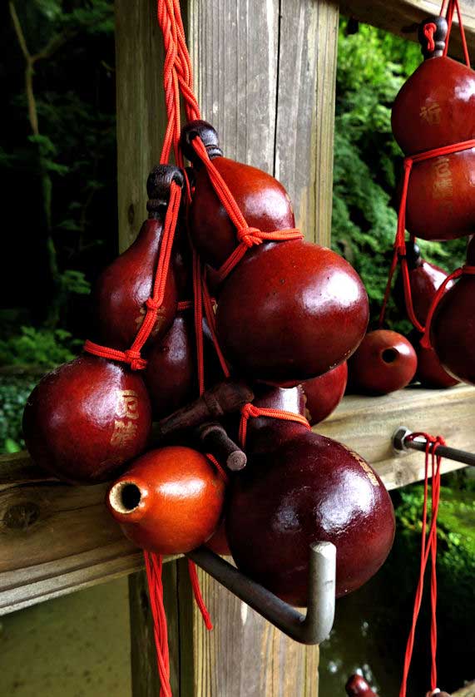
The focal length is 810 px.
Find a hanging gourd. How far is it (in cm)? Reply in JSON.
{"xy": [269, 274], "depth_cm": 43.7}
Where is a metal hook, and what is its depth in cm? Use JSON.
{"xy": [273, 604], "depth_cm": 39.6}
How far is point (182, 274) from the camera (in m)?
0.493
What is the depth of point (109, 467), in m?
0.464
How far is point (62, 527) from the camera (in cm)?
54.5
